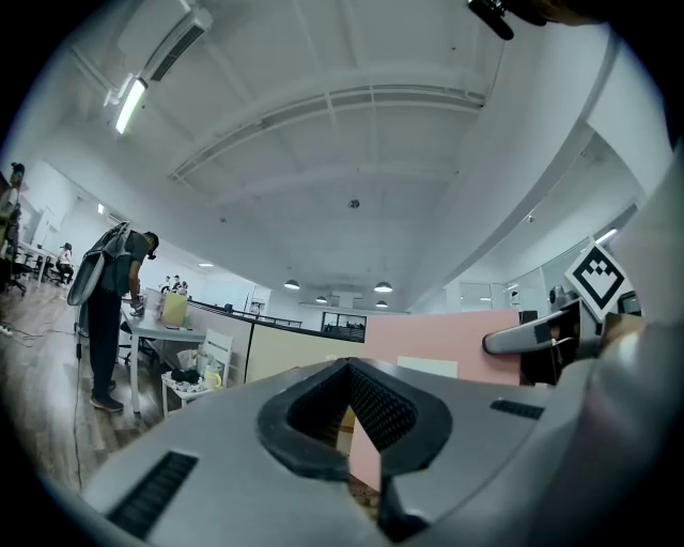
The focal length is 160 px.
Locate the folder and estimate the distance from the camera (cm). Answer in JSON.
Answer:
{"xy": [461, 342], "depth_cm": 18.8}

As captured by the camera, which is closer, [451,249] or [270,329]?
[270,329]

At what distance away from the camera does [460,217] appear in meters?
2.165

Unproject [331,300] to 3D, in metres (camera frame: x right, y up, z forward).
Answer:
(-0.614, -1.157, 7.641)

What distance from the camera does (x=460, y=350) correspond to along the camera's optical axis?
184mm

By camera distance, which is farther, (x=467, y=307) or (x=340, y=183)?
(x=467, y=307)

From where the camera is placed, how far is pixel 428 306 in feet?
15.800

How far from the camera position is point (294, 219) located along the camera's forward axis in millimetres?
3977

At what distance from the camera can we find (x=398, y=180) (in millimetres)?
2524

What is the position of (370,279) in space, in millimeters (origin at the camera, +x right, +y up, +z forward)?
(1103, -121, 6903)

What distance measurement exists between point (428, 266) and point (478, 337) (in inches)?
170.88

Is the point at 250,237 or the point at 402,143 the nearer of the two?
the point at 402,143

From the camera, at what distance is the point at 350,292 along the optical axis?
7558 millimetres

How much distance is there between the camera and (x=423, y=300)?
4914mm

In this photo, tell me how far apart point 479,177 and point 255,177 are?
3.758 metres

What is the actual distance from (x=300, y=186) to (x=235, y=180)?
146.3 centimetres

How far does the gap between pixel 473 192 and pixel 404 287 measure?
578.9cm

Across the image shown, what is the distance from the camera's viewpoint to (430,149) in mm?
1873
